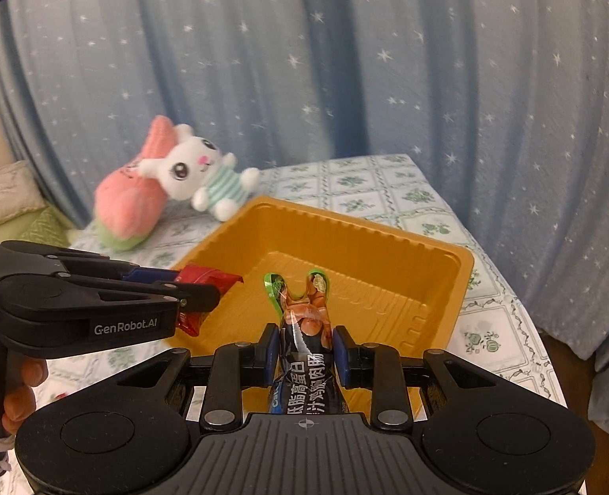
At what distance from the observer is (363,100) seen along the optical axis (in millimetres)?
587

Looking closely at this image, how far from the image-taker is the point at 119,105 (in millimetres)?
698

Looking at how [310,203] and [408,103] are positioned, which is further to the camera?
[408,103]

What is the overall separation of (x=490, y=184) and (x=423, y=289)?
49.9 cm

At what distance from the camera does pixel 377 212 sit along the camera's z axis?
0.43m

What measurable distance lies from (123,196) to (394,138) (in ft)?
1.82

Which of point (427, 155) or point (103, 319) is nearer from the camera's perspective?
point (103, 319)

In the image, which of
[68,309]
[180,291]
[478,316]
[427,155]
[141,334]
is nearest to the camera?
[68,309]

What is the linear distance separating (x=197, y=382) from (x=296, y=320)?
6.0 cm

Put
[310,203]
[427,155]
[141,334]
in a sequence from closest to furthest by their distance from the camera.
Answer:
[141,334], [310,203], [427,155]

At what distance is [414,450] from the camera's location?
0.145ft

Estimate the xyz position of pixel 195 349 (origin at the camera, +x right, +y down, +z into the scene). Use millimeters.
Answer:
(-102, 93, 251)

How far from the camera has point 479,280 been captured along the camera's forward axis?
290 mm

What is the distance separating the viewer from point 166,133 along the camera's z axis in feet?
1.43

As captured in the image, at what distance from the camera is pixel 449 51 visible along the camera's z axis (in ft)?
1.54

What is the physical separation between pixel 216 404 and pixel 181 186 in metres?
0.43

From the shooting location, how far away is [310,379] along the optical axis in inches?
4.51

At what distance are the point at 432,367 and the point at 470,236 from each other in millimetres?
338

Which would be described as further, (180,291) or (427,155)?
(427,155)

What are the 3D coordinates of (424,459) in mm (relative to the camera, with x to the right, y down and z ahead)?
(23, 40, 42)

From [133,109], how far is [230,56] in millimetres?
358

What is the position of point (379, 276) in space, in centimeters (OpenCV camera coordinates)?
(7.9, 3.0, 30.6)

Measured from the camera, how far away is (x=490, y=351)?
0.23 meters
